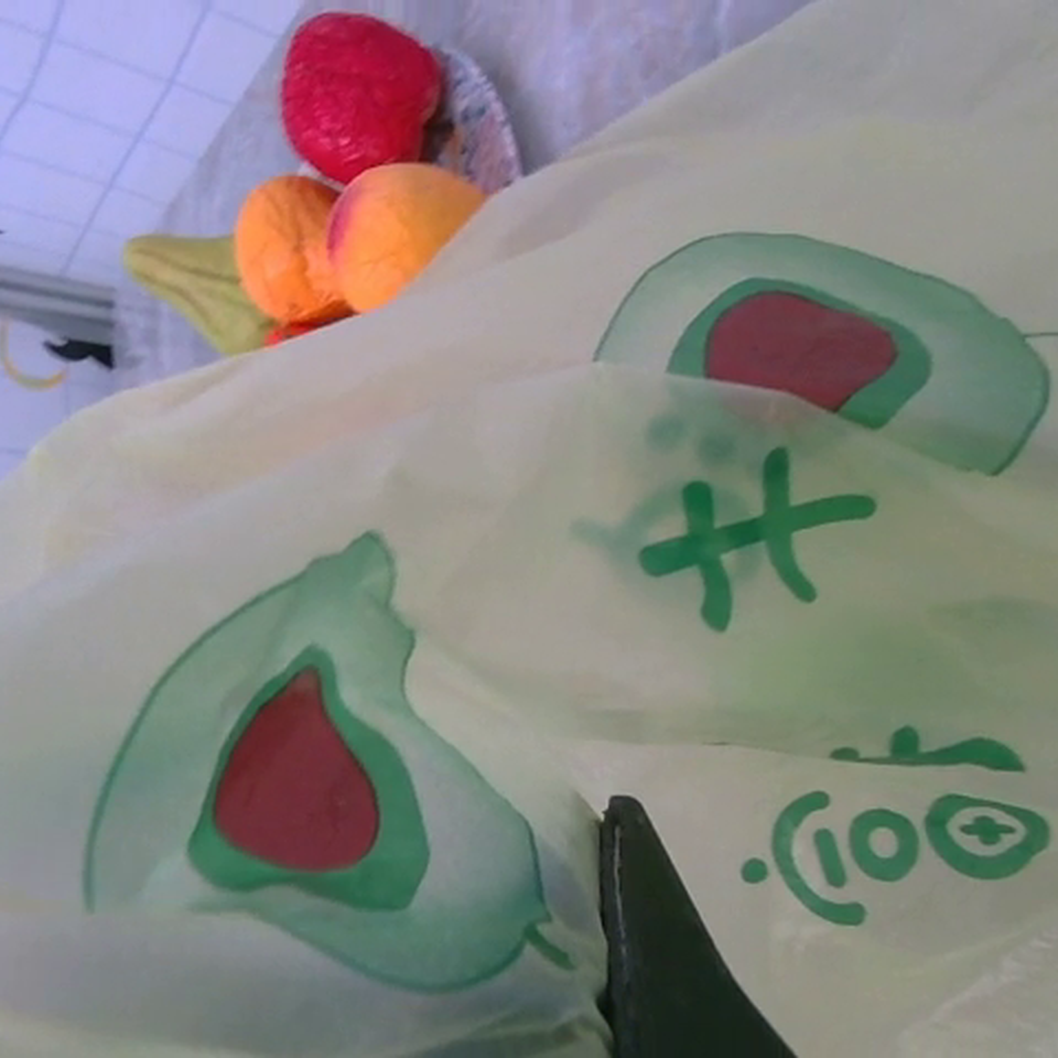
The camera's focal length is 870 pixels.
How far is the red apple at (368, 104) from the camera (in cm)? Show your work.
Actual span ≈ 5.8 cm
Opposite edges: (283, 70), (428, 129)
Span in the image = sqrt((428 - 283)^2 + (129 - 70)^2) = 157 px
Depth = focal length * actual span / span in the image = 870 * 5.8 / 157 = 32.1 cm
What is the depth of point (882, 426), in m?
0.172
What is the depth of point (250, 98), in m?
0.561
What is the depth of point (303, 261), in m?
0.352
